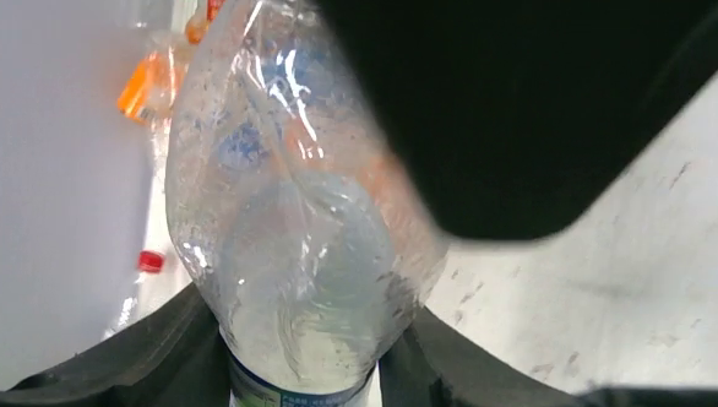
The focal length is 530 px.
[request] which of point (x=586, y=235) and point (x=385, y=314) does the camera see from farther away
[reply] Of point (x=586, y=235) and point (x=385, y=314), the one with the larger depth is point (x=586, y=235).
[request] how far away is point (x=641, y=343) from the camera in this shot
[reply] The photo places point (x=641, y=343) at a depth of 0.34 m.
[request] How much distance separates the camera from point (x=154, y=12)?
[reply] Point (x=154, y=12) lies at roughly 0.68 m from the camera.
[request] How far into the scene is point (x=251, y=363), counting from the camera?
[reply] Looking through the camera, point (x=251, y=363) is about 0.10 m away.
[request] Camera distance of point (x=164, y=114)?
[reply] From where the picture was taken, point (x=164, y=114) is about 0.66 m away.
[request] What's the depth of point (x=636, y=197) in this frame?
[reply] Relative to the camera, point (x=636, y=197) sits at a depth of 0.35 m.
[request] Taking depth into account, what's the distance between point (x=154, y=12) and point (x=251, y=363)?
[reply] The direct distance between point (x=154, y=12) and point (x=251, y=363) works out to 0.69 m.
